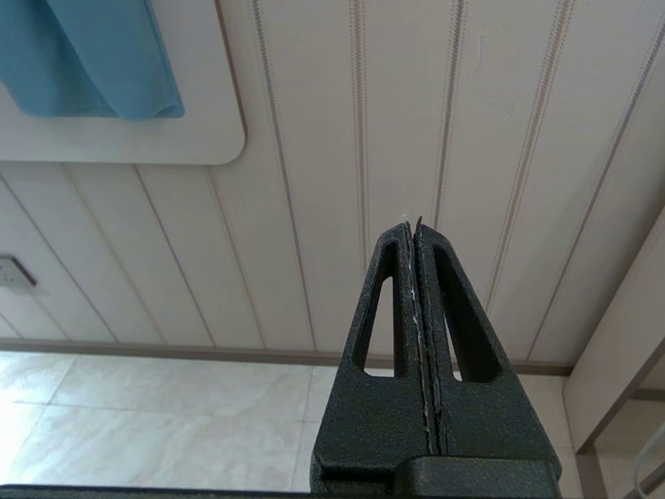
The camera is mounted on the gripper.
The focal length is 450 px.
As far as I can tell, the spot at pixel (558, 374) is 968 mm from the camera.
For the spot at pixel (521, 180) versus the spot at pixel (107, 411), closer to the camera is the spot at pixel (521, 180).
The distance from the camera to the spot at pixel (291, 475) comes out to 922 mm.
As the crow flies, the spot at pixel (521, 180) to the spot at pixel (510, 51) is 175 mm.
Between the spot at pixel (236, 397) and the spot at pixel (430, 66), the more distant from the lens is the spot at pixel (236, 397).
